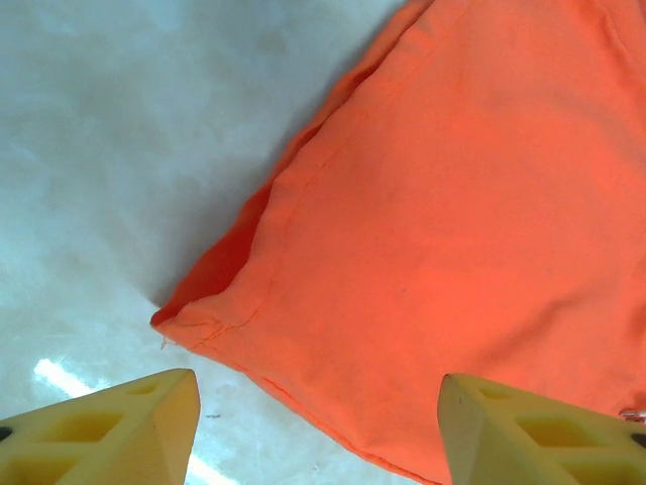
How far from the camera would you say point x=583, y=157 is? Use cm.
26.7
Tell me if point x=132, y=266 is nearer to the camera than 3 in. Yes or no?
No
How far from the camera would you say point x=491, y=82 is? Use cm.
22.1
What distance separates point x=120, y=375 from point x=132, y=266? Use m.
0.044
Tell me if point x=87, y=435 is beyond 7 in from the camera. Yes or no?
No
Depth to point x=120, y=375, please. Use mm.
157
